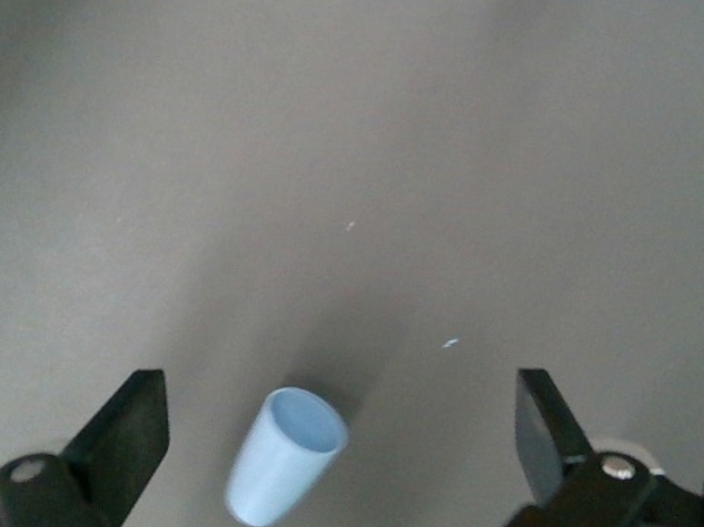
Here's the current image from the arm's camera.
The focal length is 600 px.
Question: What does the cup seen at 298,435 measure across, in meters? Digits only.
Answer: 0.070

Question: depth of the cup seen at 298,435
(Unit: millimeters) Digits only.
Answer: 525

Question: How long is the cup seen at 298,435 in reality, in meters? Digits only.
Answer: 0.125

